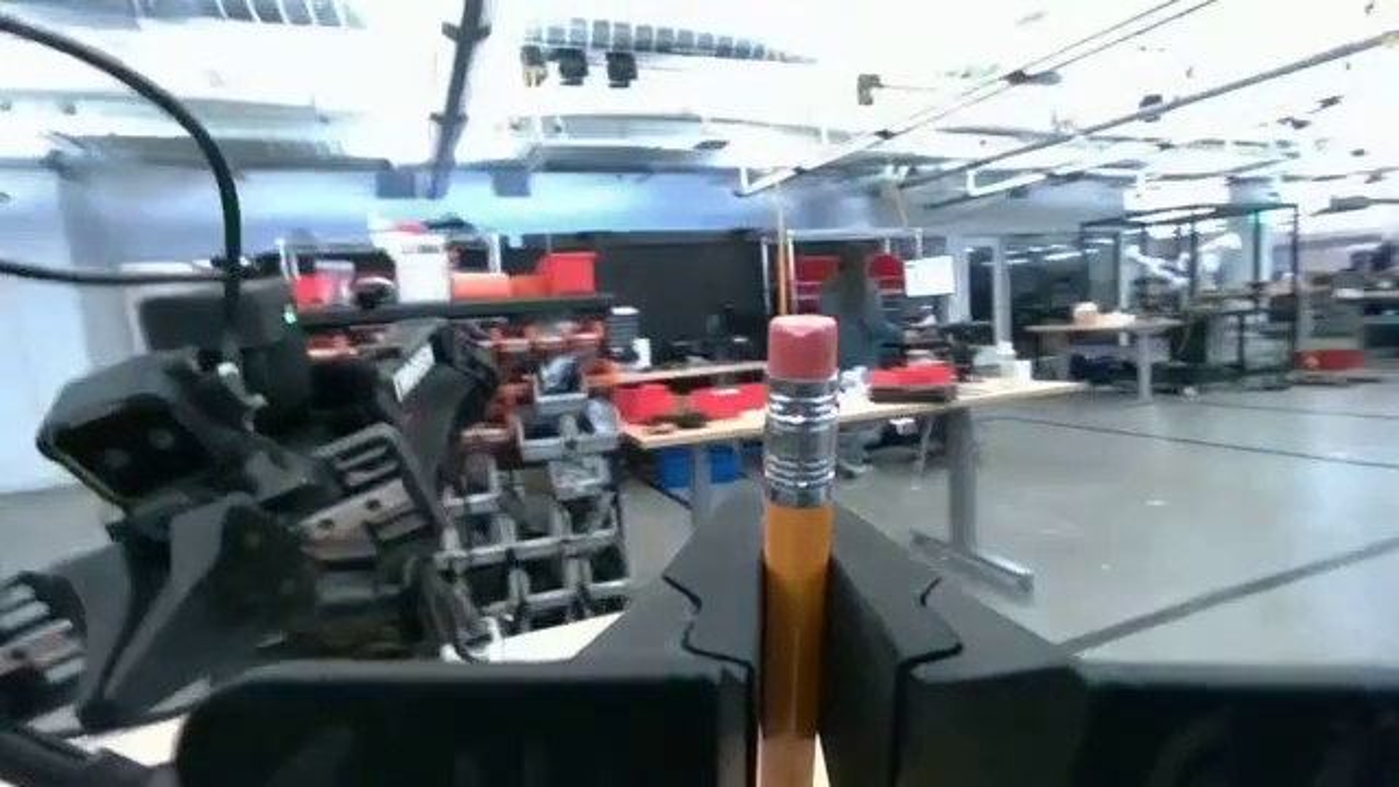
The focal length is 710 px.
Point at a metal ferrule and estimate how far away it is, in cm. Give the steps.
Pixel: (803, 416)
Endpoints: (802, 381), (802, 506)
Size in pixels = 506 - 381 = 125 px
Physical size ≈ 1.4 cm
Distance from the camera = focal length × physical size / size in pixels = 710 × 1.4 / 125 = 8.0 cm
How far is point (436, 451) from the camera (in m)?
0.58
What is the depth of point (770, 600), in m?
0.08
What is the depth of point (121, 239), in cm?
393.3
